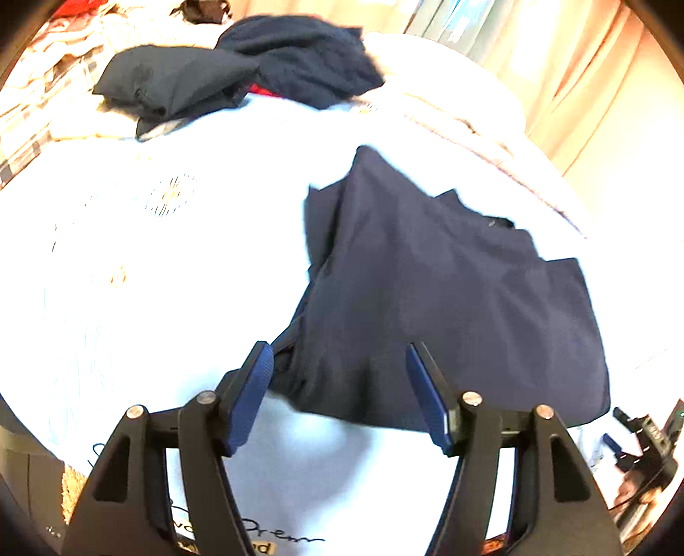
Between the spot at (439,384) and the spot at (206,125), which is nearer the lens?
The spot at (439,384).
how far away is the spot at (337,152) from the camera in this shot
0.378 m.
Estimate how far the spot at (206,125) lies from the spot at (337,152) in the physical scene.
0.221 m.
